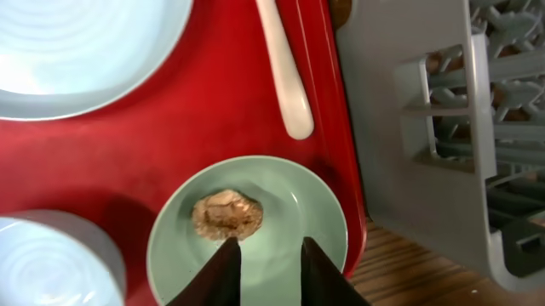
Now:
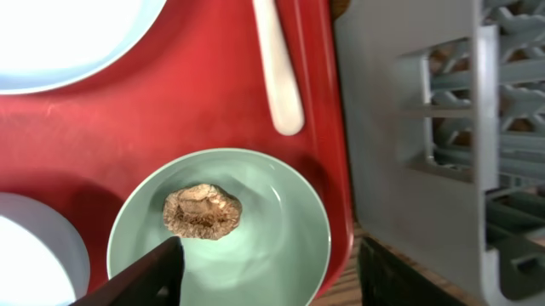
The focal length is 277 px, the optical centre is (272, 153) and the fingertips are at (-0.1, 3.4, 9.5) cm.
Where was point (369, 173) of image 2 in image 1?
[377, 170]
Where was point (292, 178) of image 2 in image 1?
[308, 179]
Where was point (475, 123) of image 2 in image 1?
[472, 120]
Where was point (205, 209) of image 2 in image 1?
[230, 213]
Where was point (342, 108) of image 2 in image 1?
[348, 110]
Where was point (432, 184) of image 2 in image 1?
[437, 176]
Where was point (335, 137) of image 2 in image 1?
[344, 138]
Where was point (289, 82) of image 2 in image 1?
[297, 90]
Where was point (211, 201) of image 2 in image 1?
[235, 205]
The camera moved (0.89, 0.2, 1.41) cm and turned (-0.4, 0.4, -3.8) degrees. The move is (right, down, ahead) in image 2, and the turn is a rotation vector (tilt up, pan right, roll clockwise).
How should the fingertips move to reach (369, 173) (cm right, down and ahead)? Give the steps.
Match in image 1: (377, 170)
Lens distortion: small
Without the rotation = (377, 170) rotated by (0.4, -0.4, 3.8) degrees = (373, 175)
Parallax in x = 373 - 369 = 4 px, too small to triangulate
Depth by eye ≈ 18.6 cm
Right of the camera = (x - centre x) × depth / focal length = (369 - 272) × 18.6 / 277 = 6.5 cm
Down from the camera = (y - centre y) × depth / focal length = (173 - 153) × 18.6 / 277 = 1.3 cm
Offset = (right, down, depth) - fingertips = (6.5, 1.3, 18.6) - (-0.1, 3.4, 9.5) = (6.6, -2.1, 9.1) cm
Between the fingers? no
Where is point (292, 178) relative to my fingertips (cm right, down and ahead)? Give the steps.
Match in image 1: (308, 179)
Lens distortion: small
Without the rotation = (308, 179) rotated by (0.4, -0.4, 3.8) degrees = (304, 179)
Parallax in x = 304 - 292 = 12 px
Pixels from centre = 304 - 272 = 32 px
Depth = (focal length × move right - pixels from centre × move ahead) / parallax = (277 × 0.89 - 32 × 1.41) / 12 = (246.53 - 45.12) / 12 = 201.41 / 12 = 16.8 cm
Right of the camera = (x - centre x) × depth / focal length = (292 - 272) × 16.8 / 277 = 1.2 cm
Down from the camera = (y - centre y) × depth / focal length = (178 - 153) × 16.8 / 277 = 1.5 cm
Offset = (right, down, depth) - fingertips = (1.2, 1.5, 16.8) - (-0.1, 3.4, 9.5) = (1.3, -1.9, 7.3) cm
Between the fingers? no
